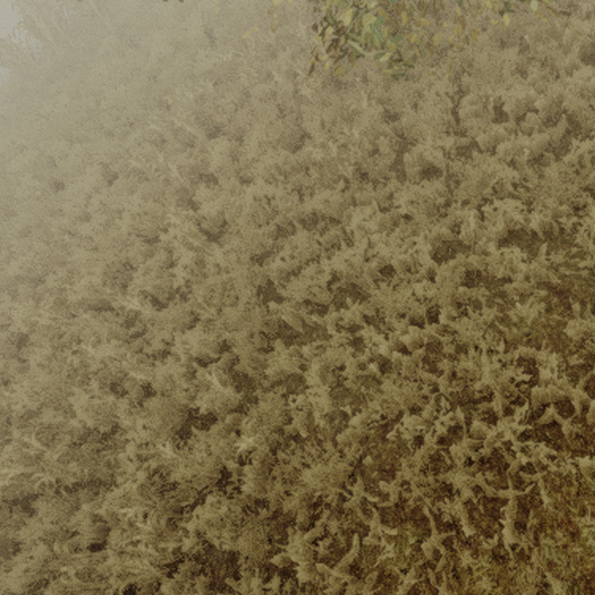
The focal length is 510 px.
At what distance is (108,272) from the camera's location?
8264 mm

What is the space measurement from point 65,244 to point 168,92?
3.68 m

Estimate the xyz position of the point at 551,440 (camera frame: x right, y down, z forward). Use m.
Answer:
(2.35, 1.30, 4.69)

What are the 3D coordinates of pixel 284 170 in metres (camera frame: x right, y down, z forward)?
(-0.20, -2.02, 7.80)

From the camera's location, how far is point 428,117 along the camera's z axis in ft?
21.5

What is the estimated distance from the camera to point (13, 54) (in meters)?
13.7

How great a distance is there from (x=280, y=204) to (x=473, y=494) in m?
4.36

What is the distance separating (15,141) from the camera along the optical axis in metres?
12.9

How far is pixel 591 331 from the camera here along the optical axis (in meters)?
4.79

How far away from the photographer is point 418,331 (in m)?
5.49

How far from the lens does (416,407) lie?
214 inches

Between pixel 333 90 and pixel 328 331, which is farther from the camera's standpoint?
pixel 333 90

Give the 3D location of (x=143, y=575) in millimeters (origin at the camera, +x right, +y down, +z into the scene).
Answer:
(-1394, 2529, 5422)

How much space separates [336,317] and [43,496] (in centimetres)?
404

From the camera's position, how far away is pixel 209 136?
31.2 ft

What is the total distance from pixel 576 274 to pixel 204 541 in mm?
4878

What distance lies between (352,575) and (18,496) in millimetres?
4351

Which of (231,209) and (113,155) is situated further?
(113,155)

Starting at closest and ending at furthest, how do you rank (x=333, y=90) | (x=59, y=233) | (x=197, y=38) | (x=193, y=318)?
(x=193, y=318), (x=333, y=90), (x=59, y=233), (x=197, y=38)

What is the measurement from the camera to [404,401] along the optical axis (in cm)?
534

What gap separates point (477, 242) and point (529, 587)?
11.1ft

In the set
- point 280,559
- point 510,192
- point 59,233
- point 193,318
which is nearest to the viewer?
point 280,559
